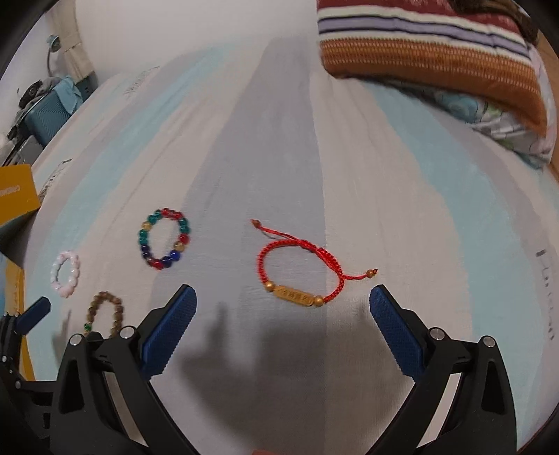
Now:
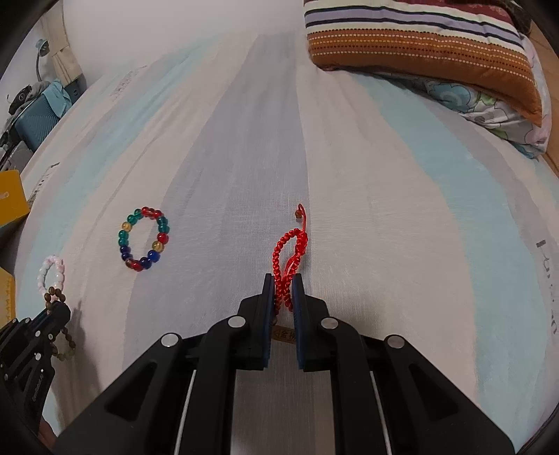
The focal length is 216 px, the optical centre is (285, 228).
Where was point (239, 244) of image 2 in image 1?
[260, 247]
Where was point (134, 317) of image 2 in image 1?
hidden
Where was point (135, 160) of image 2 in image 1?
[152, 160]
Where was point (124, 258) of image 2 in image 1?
[145, 256]
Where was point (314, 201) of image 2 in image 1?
[328, 210]
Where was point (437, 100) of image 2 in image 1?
[445, 110]
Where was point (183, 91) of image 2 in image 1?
[197, 94]
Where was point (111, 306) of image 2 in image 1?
[131, 302]
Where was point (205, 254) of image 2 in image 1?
[227, 255]
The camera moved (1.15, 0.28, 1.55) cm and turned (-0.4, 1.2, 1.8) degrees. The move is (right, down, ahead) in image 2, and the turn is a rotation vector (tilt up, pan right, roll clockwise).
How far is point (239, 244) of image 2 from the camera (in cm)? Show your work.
In image 1: (260, 247)
Lens distortion: small
Without the rotation = (260, 247) rotated by (0.4, -1.2, -1.8) degrees = (256, 246)
Parallax in x = 256 - 239 = 17 px
Pixels from centre = 256 - 285 = -29 px
Depth = (focal length * move right - pixels from centre * move ahead) / parallax = (216 * 1.15 - (-29) * 1.55) / 17 = (248.4 - (-44.95)) / 17 = 293.35 / 17 = 17.3 cm
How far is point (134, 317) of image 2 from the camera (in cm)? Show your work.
In image 1: hidden, so can't triangulate
Depth by eye ≈ 13.2 cm
